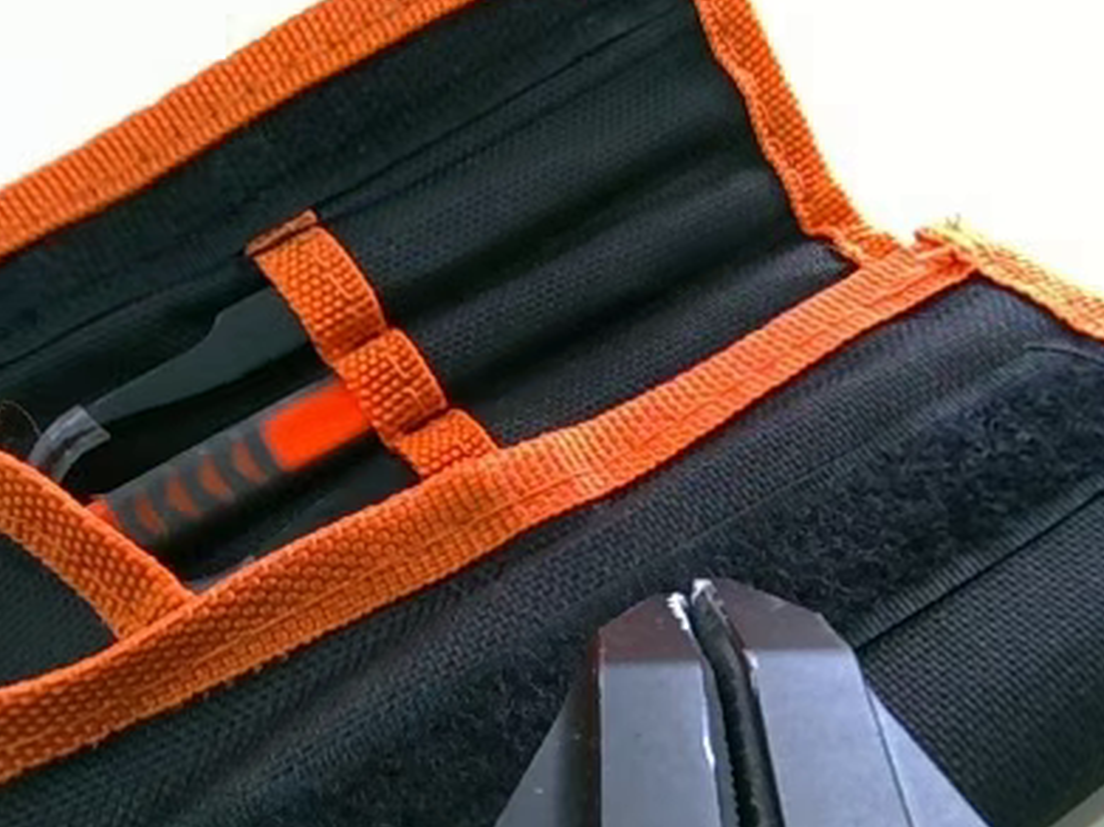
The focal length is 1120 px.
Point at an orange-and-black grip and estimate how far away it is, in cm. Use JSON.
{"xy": [244, 464], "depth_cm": 13.5}
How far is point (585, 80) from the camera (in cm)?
14.7
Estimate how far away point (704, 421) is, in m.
0.130
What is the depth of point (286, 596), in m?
0.121
